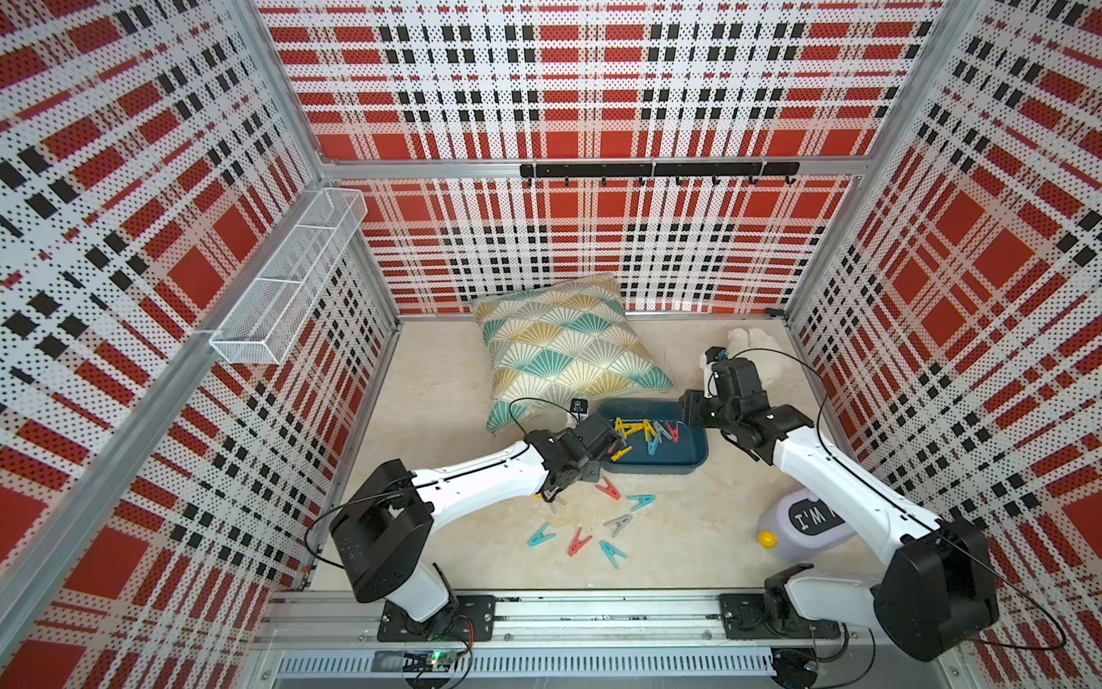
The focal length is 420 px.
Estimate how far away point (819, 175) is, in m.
0.961
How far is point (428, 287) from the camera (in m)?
1.224
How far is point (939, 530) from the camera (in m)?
0.429
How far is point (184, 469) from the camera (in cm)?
61.0
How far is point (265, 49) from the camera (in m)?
0.737
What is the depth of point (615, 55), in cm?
77.2
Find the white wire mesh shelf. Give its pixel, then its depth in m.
(266, 322), 0.706 m
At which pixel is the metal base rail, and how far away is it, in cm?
(543, 641), 73.6 cm
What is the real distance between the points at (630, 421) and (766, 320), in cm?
56.7
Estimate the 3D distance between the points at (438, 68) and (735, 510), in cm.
105.4
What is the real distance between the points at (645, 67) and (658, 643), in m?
1.042
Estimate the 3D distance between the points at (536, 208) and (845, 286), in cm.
78.6
